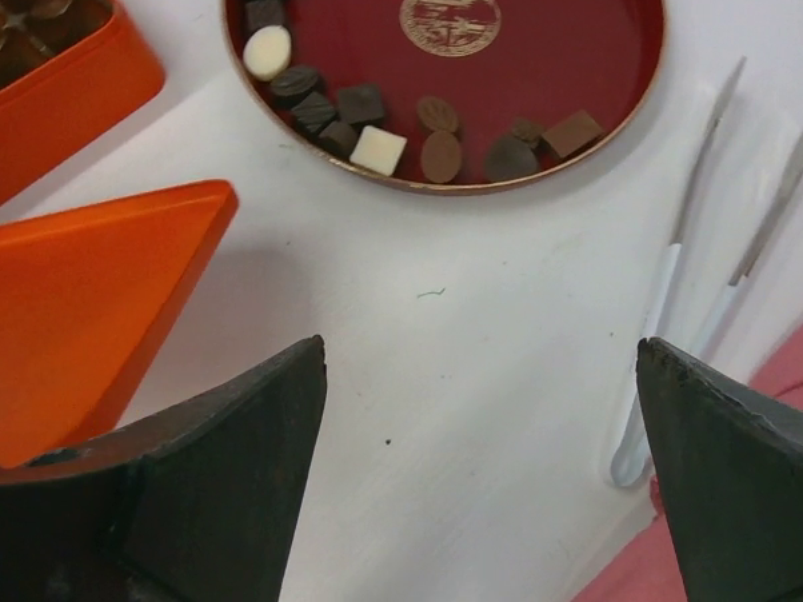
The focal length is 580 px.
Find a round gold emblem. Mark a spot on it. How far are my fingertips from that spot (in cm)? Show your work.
Where the fingertips would meet: pixel (479, 348), depth: about 15.0 cm
Round gold emblem: pixel (451, 11), depth: about 41.2 cm
Forward = object depth - fingertip depth = 41.2 - 15.0 = 26.2 cm
Right of the fingertips: about -2.3 cm
Down from the fingertips: about -21.2 cm
Distance = sqrt(forward^2 + right^2 + down^2) = sqrt(26.2^2 + (-2.3)^2 + (-21.2)^2) = 33.8 cm
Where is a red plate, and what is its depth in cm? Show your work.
Pixel: (552, 55)
Edge pixels: (324, 77), (654, 77)
Size in the image = 654 - 324 = 330 px
True size: about 22.2 cm
Depth = focal length * true size / size in the image = 580 * 22.2 / 330 = 39.0 cm
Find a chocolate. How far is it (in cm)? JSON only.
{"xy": [443, 155], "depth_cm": 35.5}
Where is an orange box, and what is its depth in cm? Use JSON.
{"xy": [42, 118], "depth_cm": 32.3}
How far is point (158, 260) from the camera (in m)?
0.24
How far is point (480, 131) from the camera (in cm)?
38.0
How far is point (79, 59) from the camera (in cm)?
31.9
